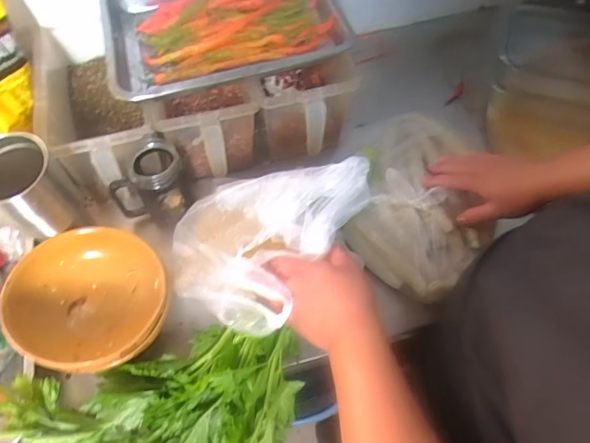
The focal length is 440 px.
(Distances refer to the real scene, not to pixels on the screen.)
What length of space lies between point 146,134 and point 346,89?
295mm

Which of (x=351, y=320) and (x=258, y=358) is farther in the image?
(x=258, y=358)

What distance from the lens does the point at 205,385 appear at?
52.0cm

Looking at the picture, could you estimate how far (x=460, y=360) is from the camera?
39.6 cm

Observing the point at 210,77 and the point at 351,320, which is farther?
the point at 210,77

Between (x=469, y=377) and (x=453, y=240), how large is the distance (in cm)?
29.5

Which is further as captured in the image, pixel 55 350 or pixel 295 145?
pixel 295 145

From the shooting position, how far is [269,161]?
2.500ft

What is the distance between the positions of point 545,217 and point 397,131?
425 millimetres

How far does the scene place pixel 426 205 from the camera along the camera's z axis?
0.650 m

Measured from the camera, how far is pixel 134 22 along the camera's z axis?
701 mm

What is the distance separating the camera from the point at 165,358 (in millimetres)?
539

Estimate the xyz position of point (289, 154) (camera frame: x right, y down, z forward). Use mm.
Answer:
(-12, -120, 800)

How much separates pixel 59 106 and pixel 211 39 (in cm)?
25.8

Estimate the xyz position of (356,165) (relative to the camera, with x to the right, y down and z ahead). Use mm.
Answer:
(69, -63, 505)

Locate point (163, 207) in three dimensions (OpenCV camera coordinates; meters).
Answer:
(-0.202, -0.022, 0.663)

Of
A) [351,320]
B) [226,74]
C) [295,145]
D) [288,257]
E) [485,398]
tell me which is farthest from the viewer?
[295,145]

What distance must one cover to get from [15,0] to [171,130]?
329 millimetres

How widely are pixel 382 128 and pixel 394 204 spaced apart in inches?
7.39

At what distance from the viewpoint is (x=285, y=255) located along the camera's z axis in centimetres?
49.5

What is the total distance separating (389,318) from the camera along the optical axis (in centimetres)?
63.1

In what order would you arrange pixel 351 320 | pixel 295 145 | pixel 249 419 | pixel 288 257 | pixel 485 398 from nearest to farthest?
1. pixel 485 398
2. pixel 351 320
3. pixel 288 257
4. pixel 249 419
5. pixel 295 145

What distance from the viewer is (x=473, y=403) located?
0.359 metres
